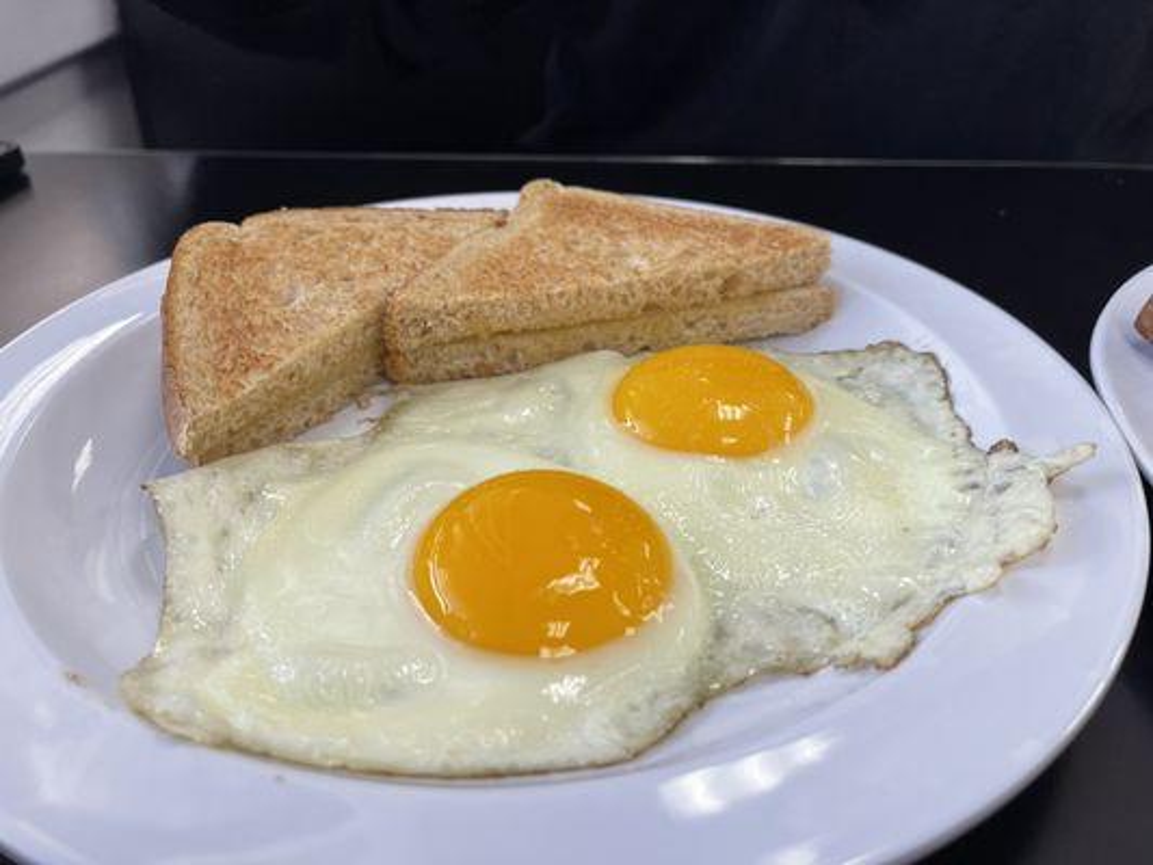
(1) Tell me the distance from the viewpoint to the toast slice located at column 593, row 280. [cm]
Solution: Looks like 35.0 cm.
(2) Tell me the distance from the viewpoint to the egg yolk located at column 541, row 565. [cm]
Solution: Looks like 26.6 cm.
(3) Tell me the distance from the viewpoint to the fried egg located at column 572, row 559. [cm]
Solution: Looks like 26.6 cm.
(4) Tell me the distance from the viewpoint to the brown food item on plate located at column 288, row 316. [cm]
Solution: Looks like 33.7 cm.
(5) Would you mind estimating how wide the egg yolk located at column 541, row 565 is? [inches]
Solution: About 1.8 in across.
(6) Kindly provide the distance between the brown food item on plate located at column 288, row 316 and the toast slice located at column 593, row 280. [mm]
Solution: Looks like 71 mm.
